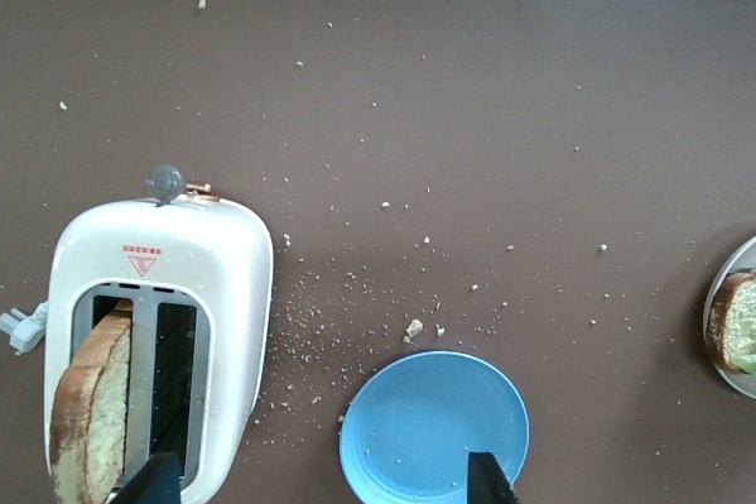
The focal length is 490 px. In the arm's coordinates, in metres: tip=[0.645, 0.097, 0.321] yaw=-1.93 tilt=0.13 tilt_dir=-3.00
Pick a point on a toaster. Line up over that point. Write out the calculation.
Toaster: pixel (182, 253)
Where the gripper would land: (324, 274)
Gap right in the picture ≈ -0.089 m
Gap up in the picture ≈ 0.049 m
Picture right, in the arm's axes = (cos(yaw), sin(yaw)) = (cos(-1.93), sin(-1.93)) = (-0.352, -0.936)
Picture up, in the arm's axes = (-sin(yaw), cos(yaw)) = (0.936, -0.352)
Move = gap right * picture right + gap up * picture up = -0.089 * (-0.352, -0.936) + 0.049 * (0.936, -0.352) = (0.077, 0.066) m
Target = tip + move = (0.645, 0.097) + (0.077, 0.066) = (0.722, 0.163) m
Length of the move = sqrt(0.077^2 + 0.066^2) = 0.101 m
Lined up before the move (within 0.02 m)? 0.101 >= 0.02, so no
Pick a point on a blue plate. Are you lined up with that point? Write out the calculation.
Blue plate: pixel (437, 406)
Where the gripper would land: (324, 274)
Gap right in the picture ≈ 0.113 m
Gap up in the picture ≈ -0.142 m
Picture right, in the arm's axes = (cos(yaw), sin(yaw)) = (cos(-1.93), sin(-1.93)) = (-0.352, -0.936)
Picture up, in the arm's axes = (-sin(yaw), cos(yaw)) = (0.936, -0.352)
Move = gap right * picture right + gap up * picture up = 0.113 * (-0.352, -0.936) + (-0.142) * (0.936, -0.352) = (-0.173, -0.056) m
Target = tip + move = (0.645, 0.097) + (-0.173, -0.056) = (0.472, 0.041) m
Length of the move = sqrt((-0.173)^2 + (-0.056)^2) = 0.182 m
Lined up (within 0.02 m)? 0.182 >= 0.02, so no
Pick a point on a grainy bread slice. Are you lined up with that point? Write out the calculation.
Grainy bread slice: pixel (87, 427)
Where the gripper would land: (324, 274)
Gap right in the picture ≈ -0.128 m
Gap up in the picture ≈ -0.033 m
Picture right, in the arm's axes = (cos(yaw), sin(yaw)) = (cos(-1.93), sin(-1.93)) = (-0.352, -0.936)
Picture up, in the arm's axes = (-sin(yaw), cos(yaw)) = (0.936, -0.352)
Move = gap right * picture right + gap up * picture up = -0.128 * (-0.352, -0.936) + (-0.033) * (0.936, -0.352) = (0.014, 0.131) m
Target = tip + move = (0.645, 0.097) + (0.014, 0.131) = (0.659, 0.228) m
Length of the move = sqrt(0.014^2 + 0.131^2) = 0.132 m
Lined up (within 0.02 m)? 0.132 >= 0.02, so no
